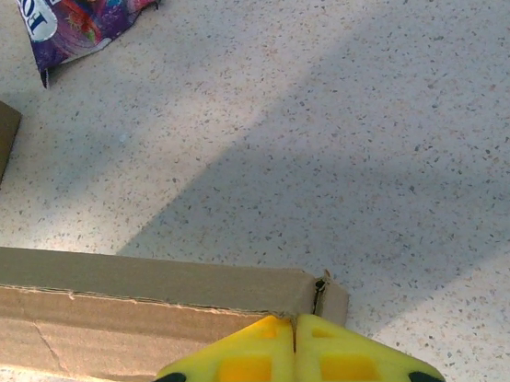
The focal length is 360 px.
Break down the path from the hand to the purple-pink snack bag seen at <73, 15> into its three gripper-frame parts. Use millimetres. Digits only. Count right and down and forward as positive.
-214, -81, 320
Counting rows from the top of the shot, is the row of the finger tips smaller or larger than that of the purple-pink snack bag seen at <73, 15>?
larger
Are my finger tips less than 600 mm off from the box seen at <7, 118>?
yes
